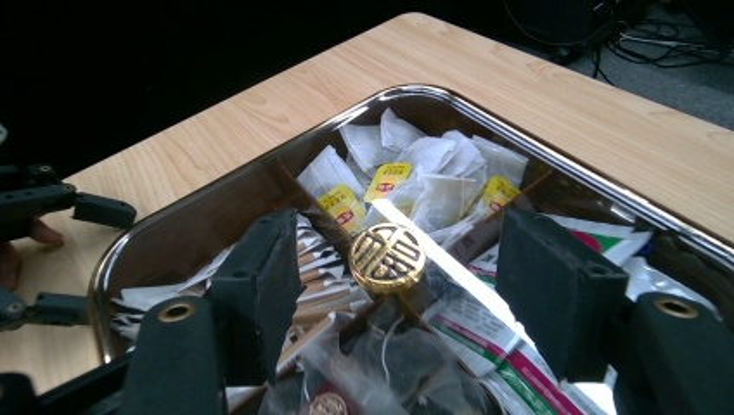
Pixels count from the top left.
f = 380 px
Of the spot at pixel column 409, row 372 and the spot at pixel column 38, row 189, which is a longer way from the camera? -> the spot at pixel column 38, row 189
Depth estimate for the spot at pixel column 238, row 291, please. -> 6.9 centimetres
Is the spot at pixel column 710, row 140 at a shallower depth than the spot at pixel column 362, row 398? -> no
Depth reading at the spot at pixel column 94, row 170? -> 36.3 centimetres
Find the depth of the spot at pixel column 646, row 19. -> 165.9 centimetres
